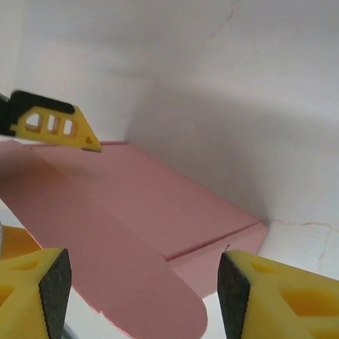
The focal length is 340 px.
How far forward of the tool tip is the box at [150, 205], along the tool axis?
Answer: 10.1 centimetres
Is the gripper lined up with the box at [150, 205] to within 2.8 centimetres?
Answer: no
